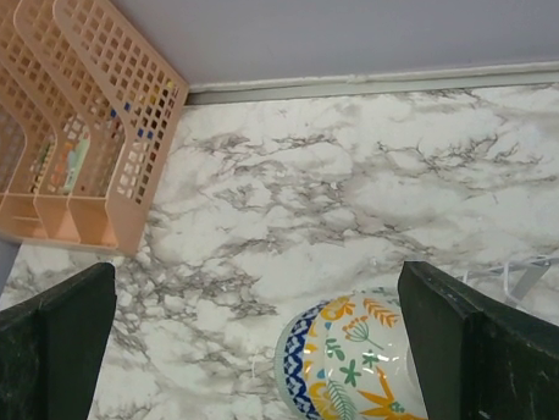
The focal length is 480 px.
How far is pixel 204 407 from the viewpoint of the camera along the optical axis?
23.88 inches

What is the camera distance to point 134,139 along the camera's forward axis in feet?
2.431

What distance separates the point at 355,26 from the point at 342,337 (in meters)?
0.426

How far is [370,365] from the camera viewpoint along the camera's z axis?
343 millimetres

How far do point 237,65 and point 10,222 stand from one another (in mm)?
468

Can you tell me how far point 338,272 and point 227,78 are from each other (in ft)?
1.309

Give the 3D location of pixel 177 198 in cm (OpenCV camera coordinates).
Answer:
(-16.2, -1.8, 76.4)

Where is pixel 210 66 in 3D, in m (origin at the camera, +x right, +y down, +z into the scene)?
(-0.113, -0.235, 0.788)

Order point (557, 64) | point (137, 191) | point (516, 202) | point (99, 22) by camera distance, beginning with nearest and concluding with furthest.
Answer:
point (516, 202)
point (557, 64)
point (99, 22)
point (137, 191)

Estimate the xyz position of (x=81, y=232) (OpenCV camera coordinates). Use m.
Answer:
(-0.311, 0.035, 0.751)

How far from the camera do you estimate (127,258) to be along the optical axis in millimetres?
758

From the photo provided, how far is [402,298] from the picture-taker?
0.486ft

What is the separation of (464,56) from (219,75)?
15.37 inches

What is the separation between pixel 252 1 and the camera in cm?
62.7

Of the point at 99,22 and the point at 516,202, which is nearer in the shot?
the point at 516,202

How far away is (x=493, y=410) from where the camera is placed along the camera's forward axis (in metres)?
0.087

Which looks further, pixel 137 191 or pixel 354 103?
pixel 137 191

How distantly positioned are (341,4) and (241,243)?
13.40 inches

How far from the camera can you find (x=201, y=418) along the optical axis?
0.602 m

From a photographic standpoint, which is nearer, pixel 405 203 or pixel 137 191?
pixel 405 203

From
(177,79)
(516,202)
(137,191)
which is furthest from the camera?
(177,79)

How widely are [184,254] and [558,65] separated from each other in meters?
0.555

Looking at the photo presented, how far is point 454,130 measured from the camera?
61.2cm
